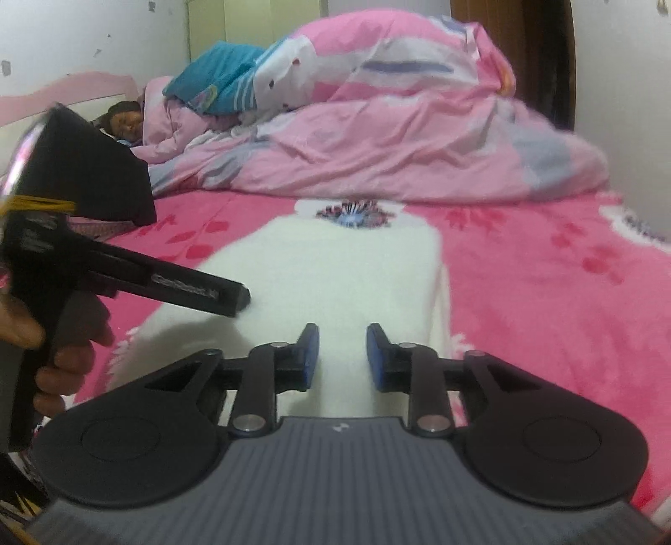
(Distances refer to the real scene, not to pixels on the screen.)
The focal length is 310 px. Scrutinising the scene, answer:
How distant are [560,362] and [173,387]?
0.248 metres

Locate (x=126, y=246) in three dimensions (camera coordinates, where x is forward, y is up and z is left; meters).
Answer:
(0.445, 0.025, 0.372)

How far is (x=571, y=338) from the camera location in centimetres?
20.9

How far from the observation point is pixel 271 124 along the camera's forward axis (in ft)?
2.318

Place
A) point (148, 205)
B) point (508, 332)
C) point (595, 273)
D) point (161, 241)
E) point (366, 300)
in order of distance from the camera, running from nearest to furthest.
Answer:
1. point (366, 300)
2. point (508, 332)
3. point (595, 273)
4. point (161, 241)
5. point (148, 205)

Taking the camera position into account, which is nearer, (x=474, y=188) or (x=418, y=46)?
(x=474, y=188)

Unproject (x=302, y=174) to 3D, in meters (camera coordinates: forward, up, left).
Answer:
(0.560, 0.160, 0.075)

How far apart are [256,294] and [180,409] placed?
139mm

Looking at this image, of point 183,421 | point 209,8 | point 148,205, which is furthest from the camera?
point 209,8

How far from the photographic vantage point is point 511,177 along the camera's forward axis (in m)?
0.480

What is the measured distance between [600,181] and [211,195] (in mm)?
875

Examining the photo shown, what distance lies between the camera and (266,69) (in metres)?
0.708

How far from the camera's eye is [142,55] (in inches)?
49.79

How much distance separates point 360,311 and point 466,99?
0.698 meters

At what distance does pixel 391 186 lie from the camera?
504 mm

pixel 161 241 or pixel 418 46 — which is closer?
pixel 161 241

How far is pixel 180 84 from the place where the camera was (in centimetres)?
75.2

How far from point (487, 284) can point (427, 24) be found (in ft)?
2.465

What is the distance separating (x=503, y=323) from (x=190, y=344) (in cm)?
23.8

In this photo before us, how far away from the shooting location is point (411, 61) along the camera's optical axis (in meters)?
0.644

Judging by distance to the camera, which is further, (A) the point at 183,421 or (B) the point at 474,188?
(B) the point at 474,188

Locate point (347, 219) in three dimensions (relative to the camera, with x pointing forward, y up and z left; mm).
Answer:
(465, 62, -6)

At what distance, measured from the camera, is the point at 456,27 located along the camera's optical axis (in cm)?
66.9
